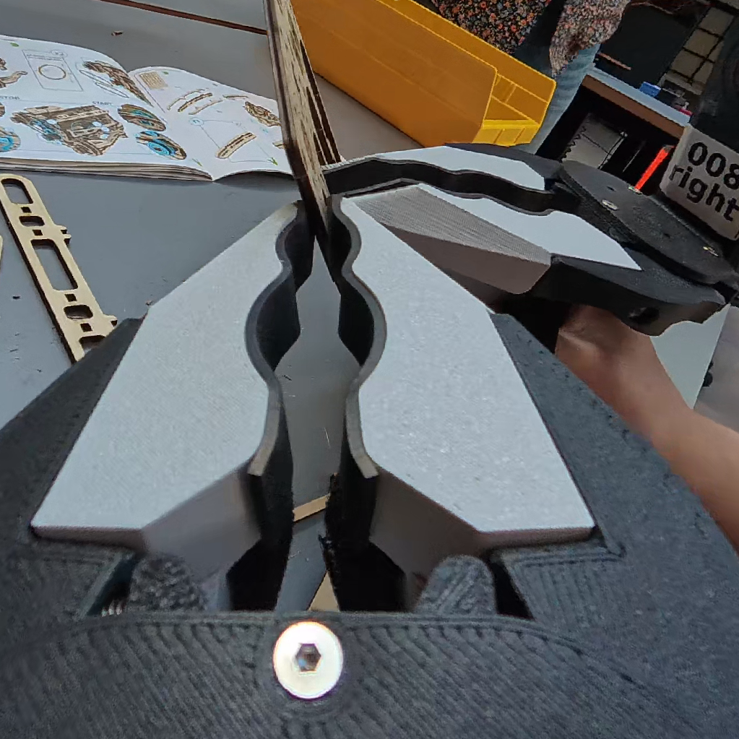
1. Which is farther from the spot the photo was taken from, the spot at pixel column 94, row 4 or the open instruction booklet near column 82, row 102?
the spot at pixel column 94, row 4
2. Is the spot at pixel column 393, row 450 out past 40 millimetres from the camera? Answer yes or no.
yes
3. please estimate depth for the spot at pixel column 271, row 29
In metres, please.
0.116 metres
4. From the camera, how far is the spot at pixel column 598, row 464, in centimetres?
7.7 centimetres
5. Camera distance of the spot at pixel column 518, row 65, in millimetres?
670 millimetres
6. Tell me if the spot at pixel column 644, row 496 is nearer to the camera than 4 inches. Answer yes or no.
yes
